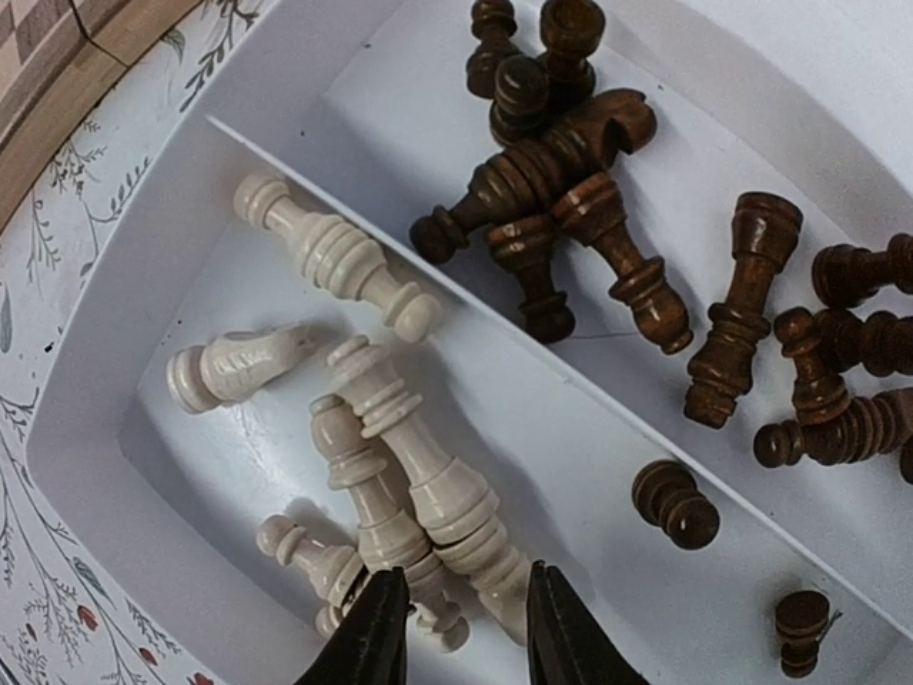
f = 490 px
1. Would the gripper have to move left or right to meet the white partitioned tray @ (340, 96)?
Left.
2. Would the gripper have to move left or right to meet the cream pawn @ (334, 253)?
Left.
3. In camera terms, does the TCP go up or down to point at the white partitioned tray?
Up.
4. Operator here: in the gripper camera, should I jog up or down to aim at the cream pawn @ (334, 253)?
Up.
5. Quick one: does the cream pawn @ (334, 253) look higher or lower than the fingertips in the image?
Higher.
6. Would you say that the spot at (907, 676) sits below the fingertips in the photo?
Yes.
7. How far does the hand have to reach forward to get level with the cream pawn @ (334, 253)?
3.8 cm.
